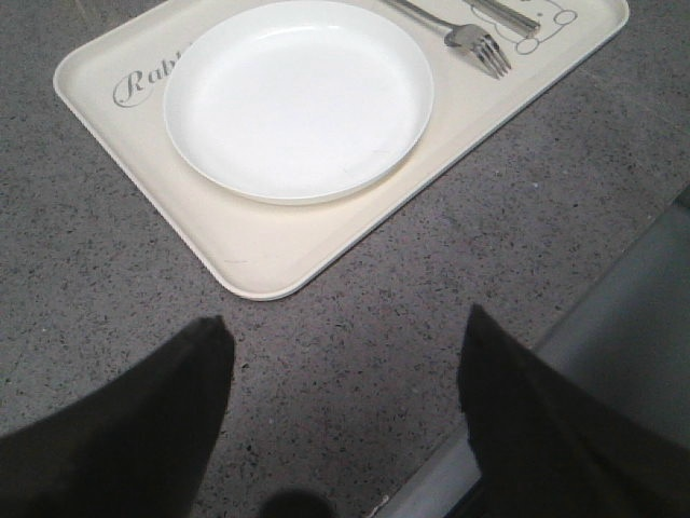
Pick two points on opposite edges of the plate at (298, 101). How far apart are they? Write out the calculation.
Real size: about 18.3 cm
Edge pixels: (164, 101), (432, 101)
Size in the image = 432 - 164 = 268 px
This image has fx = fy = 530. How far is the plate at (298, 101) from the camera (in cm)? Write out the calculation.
Depth = focal length * real size / size in the image = 530 * 18.3 / 268 = 36.2 cm
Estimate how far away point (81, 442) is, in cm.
6.9
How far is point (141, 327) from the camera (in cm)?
30.2
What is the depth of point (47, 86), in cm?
40.4
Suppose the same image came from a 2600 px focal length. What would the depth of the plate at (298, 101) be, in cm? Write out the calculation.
Depth = focal length * real size / size in the image = 2600 * 18.3 / 268 = 177.5 cm
